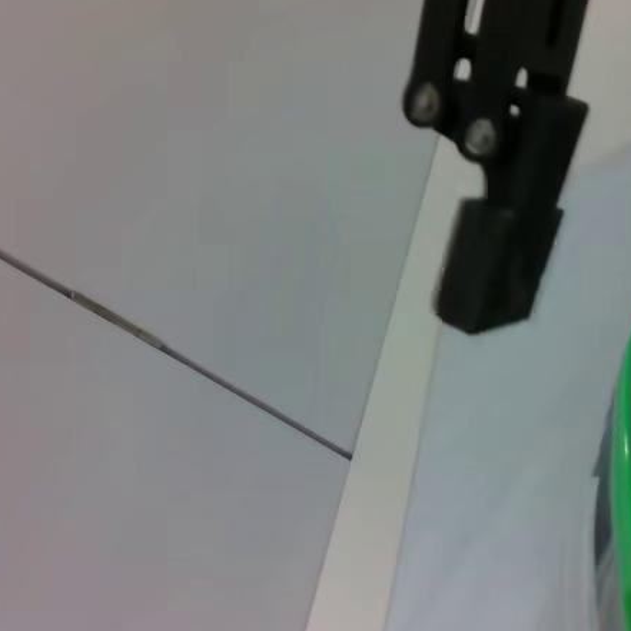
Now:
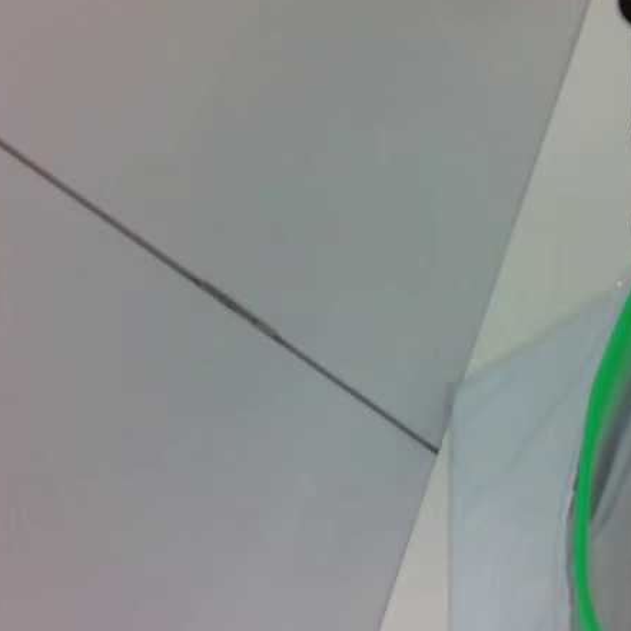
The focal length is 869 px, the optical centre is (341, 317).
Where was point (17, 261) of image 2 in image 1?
out of view
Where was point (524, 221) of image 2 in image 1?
[428, 204]
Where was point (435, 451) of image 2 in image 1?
[349, 455]
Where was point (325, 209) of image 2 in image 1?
[210, 203]
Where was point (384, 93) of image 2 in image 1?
[268, 75]
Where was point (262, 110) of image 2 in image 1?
[131, 98]
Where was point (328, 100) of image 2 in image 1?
[206, 85]
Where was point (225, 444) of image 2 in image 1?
[111, 471]
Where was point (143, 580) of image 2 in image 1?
out of view
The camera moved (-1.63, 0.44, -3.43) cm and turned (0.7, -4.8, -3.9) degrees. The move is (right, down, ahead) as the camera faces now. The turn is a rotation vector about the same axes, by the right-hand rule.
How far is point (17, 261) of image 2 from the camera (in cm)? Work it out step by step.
Same point in image 1: out of view, so can't triangulate
Depth by eye ≈ 36.7 cm
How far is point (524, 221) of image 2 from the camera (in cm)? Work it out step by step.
Same point in image 1: (428, 204)
Lens distortion: small
Without the rotation = (428, 204) rotated by (-0.7, 4.8, 3.9) degrees = (509, 222)
Disparity in x = 509 - 524 = -15 px
Pixels from centre = 509 - 341 = 168 px
Depth = (focal length × move right - pixels from centre × move ahead) / disparity = (869 × (-1.63) - 168 × (-3.43)) / (-15) = (-1416.47 - (-576.24)) / (-15) = -840.23 / (-15) = 56.0 cm
